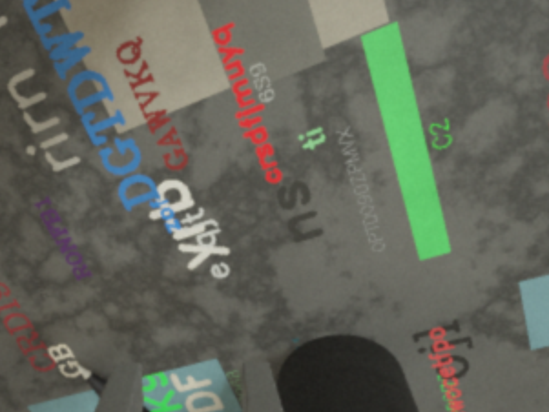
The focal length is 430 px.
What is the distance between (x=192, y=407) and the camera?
296 millimetres

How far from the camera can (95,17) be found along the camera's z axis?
211 millimetres

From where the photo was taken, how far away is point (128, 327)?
10.75 inches

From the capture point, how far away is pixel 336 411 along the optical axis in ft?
0.710

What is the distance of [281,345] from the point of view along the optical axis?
27.7 centimetres
